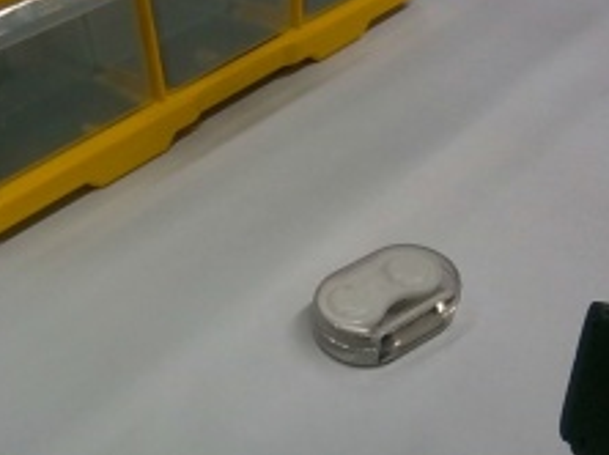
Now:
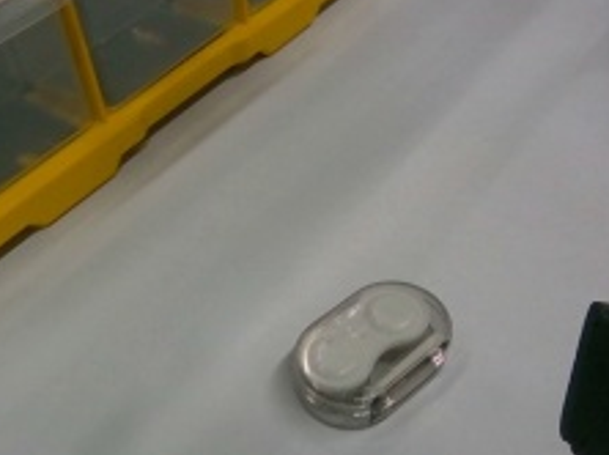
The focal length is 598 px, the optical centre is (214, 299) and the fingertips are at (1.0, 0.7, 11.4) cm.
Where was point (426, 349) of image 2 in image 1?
[435, 301]
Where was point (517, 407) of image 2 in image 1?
[519, 364]
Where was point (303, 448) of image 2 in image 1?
[313, 381]
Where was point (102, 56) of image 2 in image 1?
[167, 45]
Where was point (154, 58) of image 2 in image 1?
[213, 54]
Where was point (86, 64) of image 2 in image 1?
[152, 47]
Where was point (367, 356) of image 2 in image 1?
[380, 302]
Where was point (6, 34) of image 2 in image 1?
[90, 5]
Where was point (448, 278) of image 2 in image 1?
[466, 250]
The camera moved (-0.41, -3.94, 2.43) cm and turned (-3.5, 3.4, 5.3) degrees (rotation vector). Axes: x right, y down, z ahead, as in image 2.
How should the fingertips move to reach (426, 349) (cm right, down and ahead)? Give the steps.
In image 1: (435, 301)
Lens distortion: small
With the camera's turn undone = (435, 301) rotated by (3.5, -3.4, -5.3) degrees = (394, 246)
Disparity in y = 246 - 349 = -103 px
Pixels from centre = 246 - 299 = -53 px
Depth = (focal length × move down - pixels from centre × move ahead) / disparity = (598 × (-3.94) - (-53) × 2.43) / (-103) = (-2356.12 - (-128.79)) / (-103) = -2227.33 / (-103) = 21.6 cm
Right of the camera = (x - centre x) × depth / focal length = (426 - 214) × 21.6 / 598 = 7.7 cm
Down from the camera = (y - centre y) × depth / focal length = (349 - 299) × 21.6 / 598 = 1.8 cm
From the fingertips = (right, down, depth) - fingertips = (7.7, 1.8, 21.6) - (1.0, 0.7, 11.4) = (6.7, 1.1, 10.2) cm
Is that point where the fingertips would close? no
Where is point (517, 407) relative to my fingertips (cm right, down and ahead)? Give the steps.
In image 1: (519, 364)
Lens distortion: small
With the camera's turn undone = (519, 364) rotated by (3.5, -3.4, -5.3) degrees = (478, 300)
Disparity in y = 300 - 407 = -107 px
Pixels from centre = 300 - 299 = 1 px
Depth = (focal length × move down - pixels from centre × move ahead) / disparity = (598 × (-3.94) - 1 × 2.43) / (-107) = (-2356.12 - 2.43) / (-107) = -2358.55 / (-107) = 22.0 cm
Right of the camera = (x - centre x) × depth / focal length = (517 - 214) × 22.0 / 598 = 11.1 cm
Down from the camera = (y - centre y) × depth / focal length = (407 - 299) × 22.0 / 598 = 4.0 cm
From the fingertips = (right, down, depth) - fingertips = (11.1, 4.0, 22.0) - (1.0, 0.7, 11.4) = (10.1, 3.3, 10.6) cm
Is that point where the fingertips would close? no
